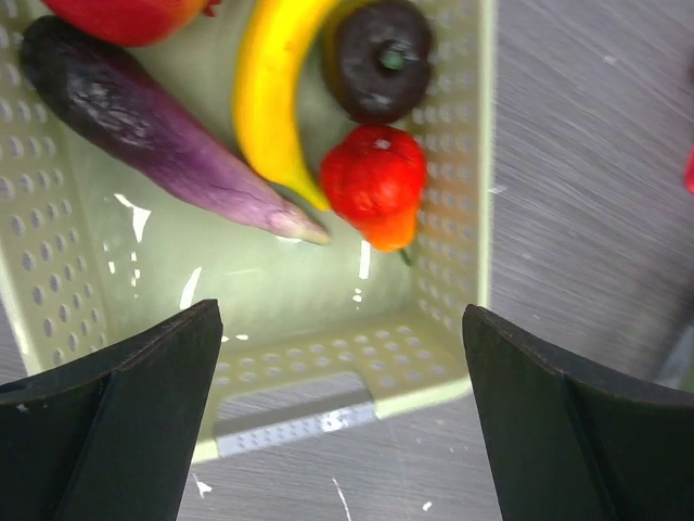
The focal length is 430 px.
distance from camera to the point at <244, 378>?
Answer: It's 9.5 inches away.
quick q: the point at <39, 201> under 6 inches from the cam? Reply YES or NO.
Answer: NO
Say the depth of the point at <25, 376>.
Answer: Its depth is about 9.8 inches.
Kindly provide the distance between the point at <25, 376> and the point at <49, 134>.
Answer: Roughly 5.7 inches in a straight line.
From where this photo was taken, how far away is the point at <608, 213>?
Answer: About 12.9 inches.
